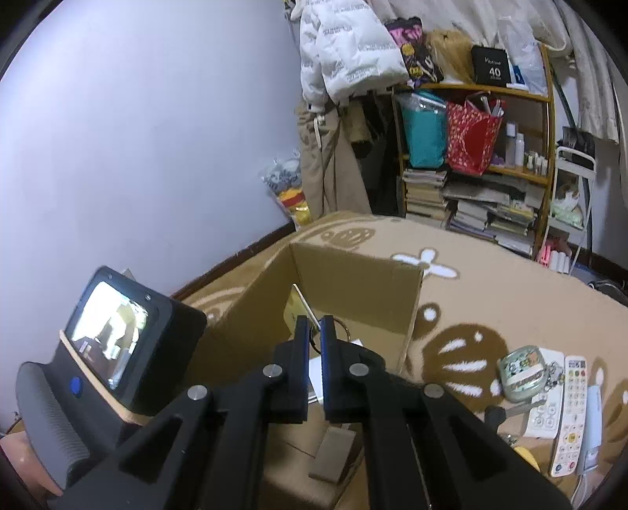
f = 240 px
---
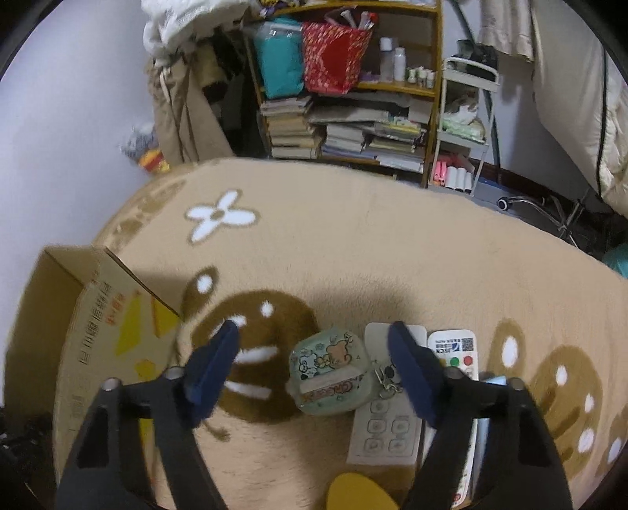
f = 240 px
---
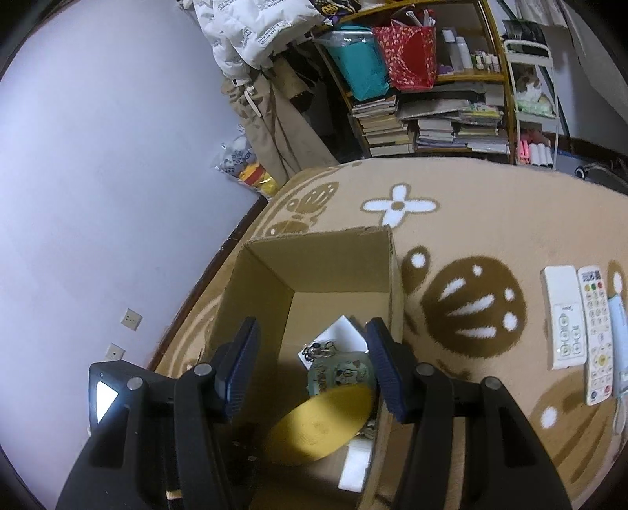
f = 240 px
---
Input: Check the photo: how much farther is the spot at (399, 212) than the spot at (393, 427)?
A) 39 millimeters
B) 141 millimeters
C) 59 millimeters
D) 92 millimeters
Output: B)
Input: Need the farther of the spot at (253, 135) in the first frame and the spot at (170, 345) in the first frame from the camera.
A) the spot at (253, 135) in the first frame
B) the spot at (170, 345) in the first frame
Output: A)
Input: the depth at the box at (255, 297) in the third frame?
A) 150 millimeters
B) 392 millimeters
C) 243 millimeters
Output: C)
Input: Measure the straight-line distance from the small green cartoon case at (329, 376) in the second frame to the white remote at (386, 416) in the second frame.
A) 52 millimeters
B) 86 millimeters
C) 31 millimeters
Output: A)
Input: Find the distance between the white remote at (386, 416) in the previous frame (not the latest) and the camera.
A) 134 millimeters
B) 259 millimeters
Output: A)
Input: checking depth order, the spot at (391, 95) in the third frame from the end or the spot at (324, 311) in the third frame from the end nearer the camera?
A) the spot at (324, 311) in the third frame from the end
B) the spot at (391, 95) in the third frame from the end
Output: A)
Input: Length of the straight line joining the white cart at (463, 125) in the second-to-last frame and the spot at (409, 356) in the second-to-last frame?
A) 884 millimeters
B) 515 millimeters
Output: A)
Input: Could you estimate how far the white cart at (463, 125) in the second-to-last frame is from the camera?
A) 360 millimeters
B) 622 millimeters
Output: B)
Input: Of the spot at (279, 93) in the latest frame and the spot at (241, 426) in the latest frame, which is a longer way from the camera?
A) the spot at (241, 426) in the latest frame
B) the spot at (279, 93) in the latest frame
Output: B)
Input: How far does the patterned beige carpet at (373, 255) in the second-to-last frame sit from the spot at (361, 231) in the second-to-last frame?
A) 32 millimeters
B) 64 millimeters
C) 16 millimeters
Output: A)
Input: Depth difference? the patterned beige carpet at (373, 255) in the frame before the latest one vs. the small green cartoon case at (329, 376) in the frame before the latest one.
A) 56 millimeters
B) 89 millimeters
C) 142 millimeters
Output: B)
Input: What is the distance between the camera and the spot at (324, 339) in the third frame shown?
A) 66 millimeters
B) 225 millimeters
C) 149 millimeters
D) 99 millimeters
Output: B)
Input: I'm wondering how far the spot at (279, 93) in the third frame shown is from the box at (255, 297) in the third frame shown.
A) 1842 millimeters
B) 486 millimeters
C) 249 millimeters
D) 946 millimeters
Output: D)
